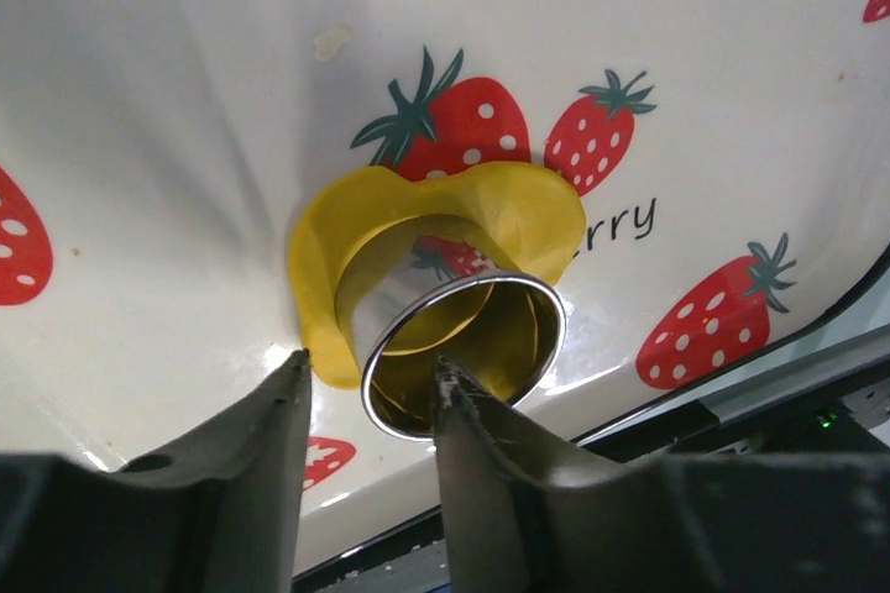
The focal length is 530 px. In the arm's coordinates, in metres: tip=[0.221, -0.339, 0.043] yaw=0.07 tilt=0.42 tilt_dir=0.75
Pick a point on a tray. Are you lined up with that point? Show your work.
Tray: at (97, 310)
Going straight down, the gripper lands at: (363, 350)
Gap right in the picture ≈ -0.069 m
Gap up in the picture ≈ 0.015 m
Picture right, in the arm's axes = (cos(yaw), sin(yaw)) = (cos(0.07), sin(0.07)) = (0.998, 0.070)
Picture up, in the arm's axes = (-sin(yaw), cos(yaw)) = (-0.070, 0.998)
Move = gap right * picture right + gap up * picture up = -0.069 * (0.998, 0.070) + 0.015 * (-0.070, 0.998) = (-0.070, 0.010) m
Goal = tip + move = (0.221, -0.339) + (-0.070, 0.010) = (0.151, -0.329) m
Distance to move = sqrt((-0.070)^2 + 0.010^2) = 0.071 m
Lined up (within 0.02 m)? 0.071 >= 0.02, so no
